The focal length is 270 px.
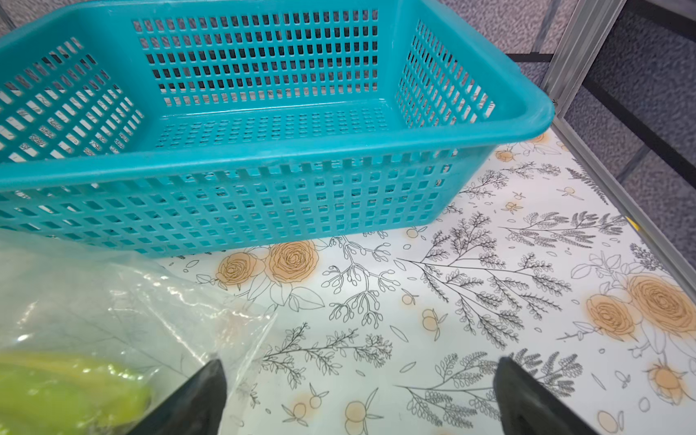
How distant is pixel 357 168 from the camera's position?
6.09 inches

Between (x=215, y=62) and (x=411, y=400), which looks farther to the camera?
(x=215, y=62)

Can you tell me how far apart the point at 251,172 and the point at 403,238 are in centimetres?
12.9

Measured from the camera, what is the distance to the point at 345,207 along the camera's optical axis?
0.18m

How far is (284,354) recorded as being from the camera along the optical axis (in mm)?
170

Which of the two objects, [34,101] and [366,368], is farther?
[34,101]

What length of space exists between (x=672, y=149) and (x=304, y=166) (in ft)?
1.20

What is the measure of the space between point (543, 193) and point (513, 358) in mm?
156

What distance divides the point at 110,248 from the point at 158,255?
0.109 feet

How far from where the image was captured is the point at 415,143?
132 mm

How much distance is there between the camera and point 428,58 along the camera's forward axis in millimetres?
263

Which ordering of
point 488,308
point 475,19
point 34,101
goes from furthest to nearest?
point 475,19 > point 34,101 > point 488,308

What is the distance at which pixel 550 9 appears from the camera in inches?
14.29

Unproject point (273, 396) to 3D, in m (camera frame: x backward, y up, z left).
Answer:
(-0.156, -0.094, 0.042)

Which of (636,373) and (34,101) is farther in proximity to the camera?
(34,101)

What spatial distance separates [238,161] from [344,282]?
0.363 ft

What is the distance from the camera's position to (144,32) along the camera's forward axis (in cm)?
29.4

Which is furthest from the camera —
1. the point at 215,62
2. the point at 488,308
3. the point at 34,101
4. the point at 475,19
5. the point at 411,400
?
the point at 475,19

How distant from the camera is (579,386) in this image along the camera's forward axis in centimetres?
15.3

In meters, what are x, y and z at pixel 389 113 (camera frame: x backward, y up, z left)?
(-0.336, 0.119, -0.052)

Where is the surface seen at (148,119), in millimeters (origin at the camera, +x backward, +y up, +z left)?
(-323, 105, 230)

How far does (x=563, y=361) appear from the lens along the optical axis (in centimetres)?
16.1

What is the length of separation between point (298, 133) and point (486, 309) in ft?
0.82
